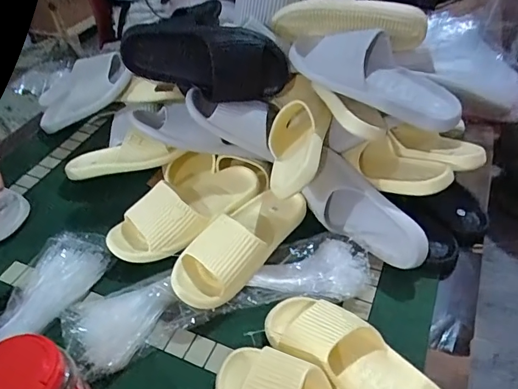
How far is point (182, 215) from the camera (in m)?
0.68
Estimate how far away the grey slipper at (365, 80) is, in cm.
67.1
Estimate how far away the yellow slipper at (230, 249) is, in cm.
66.3
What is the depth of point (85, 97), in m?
0.87
